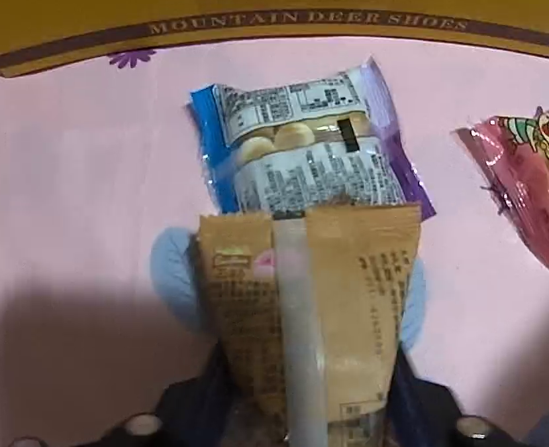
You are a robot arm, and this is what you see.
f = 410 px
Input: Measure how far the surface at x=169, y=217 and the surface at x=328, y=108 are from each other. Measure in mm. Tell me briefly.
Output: Straight line: 69 mm.
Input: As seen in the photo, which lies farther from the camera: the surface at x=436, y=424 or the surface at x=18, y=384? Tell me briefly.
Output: I think the surface at x=18, y=384.
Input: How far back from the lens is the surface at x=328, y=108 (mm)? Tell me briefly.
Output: I'd say 139 mm.
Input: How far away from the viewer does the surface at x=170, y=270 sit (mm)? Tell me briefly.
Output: Roughly 138 mm.
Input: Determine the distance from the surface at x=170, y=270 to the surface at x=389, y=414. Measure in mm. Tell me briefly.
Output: Straight line: 86 mm.
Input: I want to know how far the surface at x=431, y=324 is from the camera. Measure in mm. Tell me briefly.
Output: Roughly 130 mm from the viewpoint.
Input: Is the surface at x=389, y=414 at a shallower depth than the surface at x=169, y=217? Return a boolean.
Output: True
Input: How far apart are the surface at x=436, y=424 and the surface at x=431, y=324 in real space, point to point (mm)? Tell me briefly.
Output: Estimated: 59 mm.
